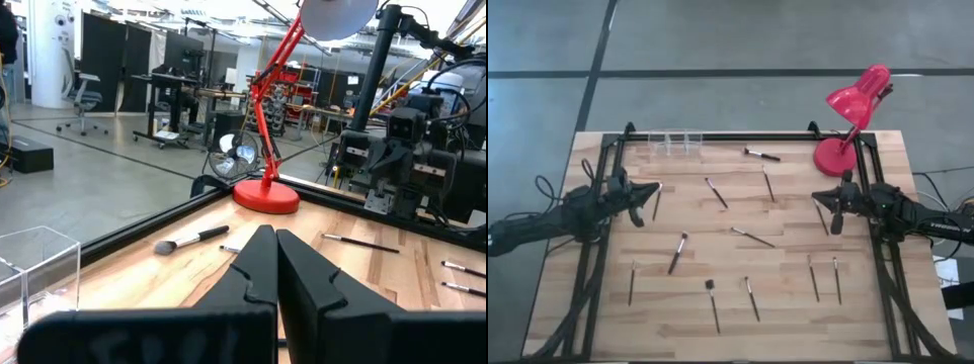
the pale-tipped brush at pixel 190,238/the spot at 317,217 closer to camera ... The pale-tipped brush at pixel 190,238
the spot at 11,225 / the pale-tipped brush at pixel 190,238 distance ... 71.6 in
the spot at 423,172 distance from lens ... 20.0 in
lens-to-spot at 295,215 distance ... 21.1 in
